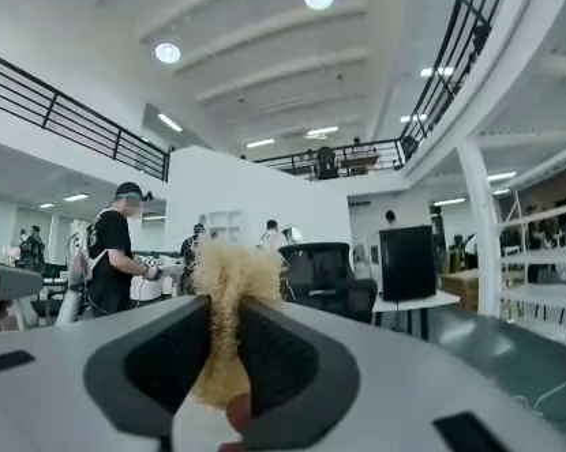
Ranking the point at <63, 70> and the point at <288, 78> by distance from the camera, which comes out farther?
point at <288, 78>

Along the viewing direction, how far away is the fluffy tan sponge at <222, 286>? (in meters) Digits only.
0.11

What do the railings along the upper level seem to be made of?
They seem to be made of dark-painted metal.

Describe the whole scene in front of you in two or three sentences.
My gripper is holding something tan and fluffy in the foreground, above a pale surface. Behind it is a large, bright, white-walled room with people, office chairs and shelves. An upper level with dark railings runs around the room under a curved ceiling.

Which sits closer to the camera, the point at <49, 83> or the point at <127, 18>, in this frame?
point at <49, 83>

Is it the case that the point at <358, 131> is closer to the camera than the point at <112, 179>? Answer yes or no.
No

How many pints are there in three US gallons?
There are 24 US pints in three US gallons.

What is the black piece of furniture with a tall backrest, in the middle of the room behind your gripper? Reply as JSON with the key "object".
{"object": "office chair"}

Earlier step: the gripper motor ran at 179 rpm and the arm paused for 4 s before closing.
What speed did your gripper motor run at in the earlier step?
It ran at 179 rpm.

